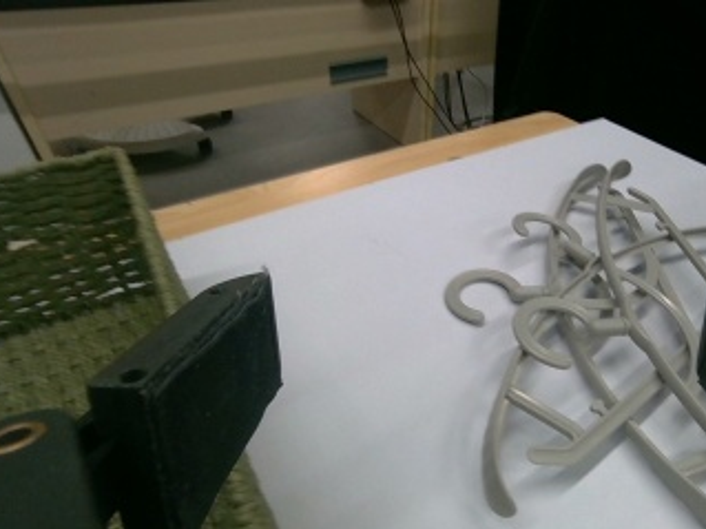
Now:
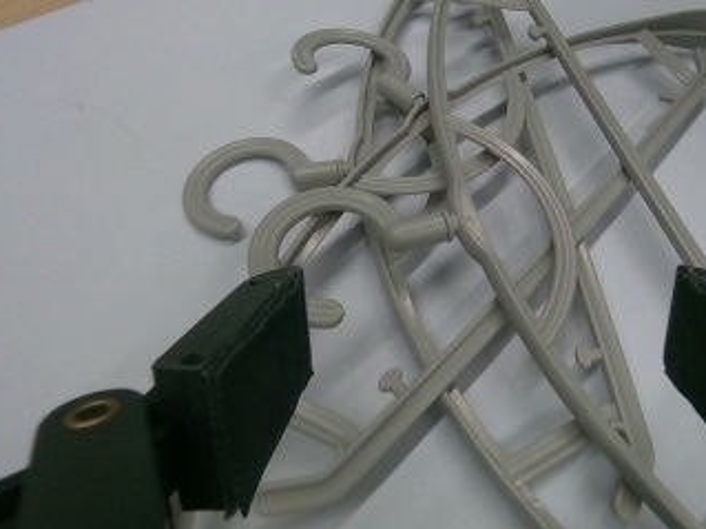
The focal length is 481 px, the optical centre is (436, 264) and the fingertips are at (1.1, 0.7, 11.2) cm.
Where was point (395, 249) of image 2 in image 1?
[592, 335]
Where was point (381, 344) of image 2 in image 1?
[576, 394]
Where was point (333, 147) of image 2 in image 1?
[531, 280]
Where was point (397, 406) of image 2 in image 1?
[603, 419]
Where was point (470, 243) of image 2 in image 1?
[638, 337]
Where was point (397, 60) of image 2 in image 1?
[572, 233]
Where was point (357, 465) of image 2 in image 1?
[584, 447]
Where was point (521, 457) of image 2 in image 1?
[684, 462]
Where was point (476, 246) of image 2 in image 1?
[643, 338]
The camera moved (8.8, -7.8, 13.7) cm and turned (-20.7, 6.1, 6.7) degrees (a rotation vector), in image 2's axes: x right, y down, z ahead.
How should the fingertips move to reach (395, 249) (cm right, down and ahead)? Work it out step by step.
Same point in image 1: (592, 335)
Lens distortion: small
Without the rotation = (592, 335) rotated by (20.7, -6.1, -6.7) degrees = (536, 144)
Parallax in x = 536 − 395 = 141 px
Pixels from centre = 536 − 436 = 100 px
Depth = (focal length × move right − pixels from centre × move ahead) / parallax = (481 × 8.8 − 100 × 13.7) / 141 = (4232.8 − 1370) / 141 = 2862.8 / 141 = 20.3 cm
Right of the camera = (x − centre x) × depth / focal length = (395 − 436) × 20.3 / 481 = -1.7 cm
Down from the camera = (y − centre y) × depth / focal length = (249 − 264) × 20.3 / 481 = -0.6 cm
From the fingertips = (right, down, depth) − fingertips = (-1.7, -0.6, 20.3) − (1.1, 0.7, 11.2) = (-2.8, -1.3, 9.1) cm
Would closing now pinch that exact spot? no
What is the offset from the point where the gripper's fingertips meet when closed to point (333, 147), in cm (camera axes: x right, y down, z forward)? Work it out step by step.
Same point in image 1: (531, 280)
Lens distortion: small
Without the rotation = (531, 280) rotated by (20.7, -6.1, -6.7) degrees = (473, 93)
Parallax in x = 473 − 333 = 140 px
Pixels from centre = 473 − 436 = 37 px
Depth = (focal length × move right − pixels from centre × move ahead) / parallax = (481 × 8.8 − 37 × 13.7) / 140 = (4232.8 − 506.9) / 140 = 3725.9 / 140 = 26.6 cm
Right of the camera = (x − centre x) × depth / focal length = (333 − 436) × 26.6 / 481 = -5.7 cm
Down from the camera = (y − centre y) × depth / focal length = (147 − 264) × 26.6 / 481 = -6.5 cm
From the fingertips = (right, down, depth) − fingertips = (-5.7, -6.5, 26.6) − (1.1, 0.7, 11.2) = (-6.8, -7.2, 15.4) cm
Would closing now pinch that exact spot? no
